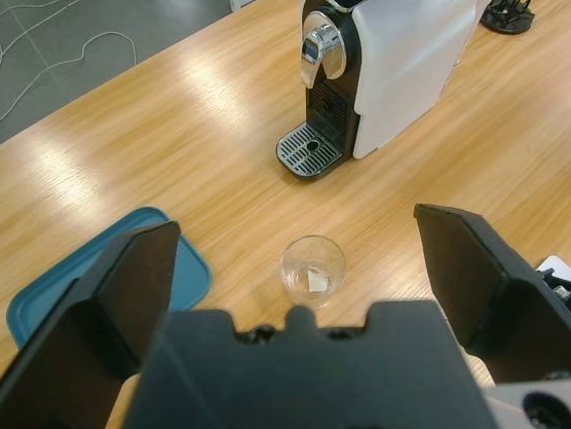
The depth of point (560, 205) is 41.9 cm.
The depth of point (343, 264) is 39.9 cm.
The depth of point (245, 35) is 61.5 cm.
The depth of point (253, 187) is 46.5 cm.
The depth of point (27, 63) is 180.7 cm.
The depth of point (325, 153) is 45.3 cm.
